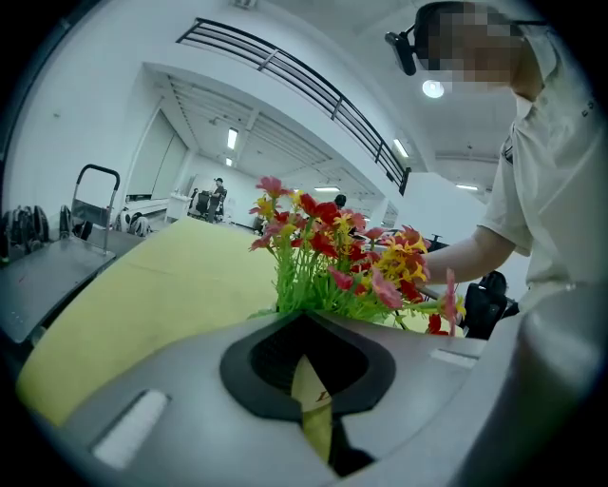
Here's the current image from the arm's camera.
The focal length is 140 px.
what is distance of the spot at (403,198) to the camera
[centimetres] ~373 cm.
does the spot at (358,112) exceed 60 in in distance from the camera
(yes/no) Yes.
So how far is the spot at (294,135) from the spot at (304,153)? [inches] ~28 in.
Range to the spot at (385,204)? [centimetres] ~348 cm.
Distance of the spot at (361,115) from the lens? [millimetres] ~2442 mm.
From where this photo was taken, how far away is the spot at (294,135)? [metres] ~2.59 m.
